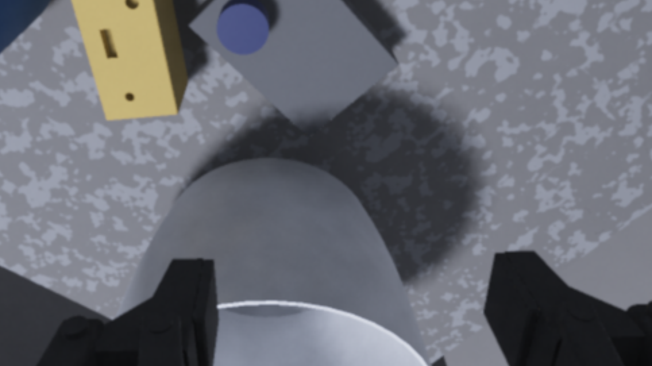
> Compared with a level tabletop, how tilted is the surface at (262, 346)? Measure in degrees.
Around 80 deg.
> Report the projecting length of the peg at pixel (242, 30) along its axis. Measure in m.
Around 0.014 m.
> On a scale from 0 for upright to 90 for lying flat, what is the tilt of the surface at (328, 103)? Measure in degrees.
Around 90 deg.
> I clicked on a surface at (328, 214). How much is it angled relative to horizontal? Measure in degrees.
Around 84 deg.
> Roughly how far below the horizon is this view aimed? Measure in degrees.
Around 55 deg.
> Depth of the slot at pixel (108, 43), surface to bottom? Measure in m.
Around 0.006 m.
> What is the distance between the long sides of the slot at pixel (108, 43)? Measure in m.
Around 0.005 m.
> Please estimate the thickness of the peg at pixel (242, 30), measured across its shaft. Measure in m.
Around 0.025 m.
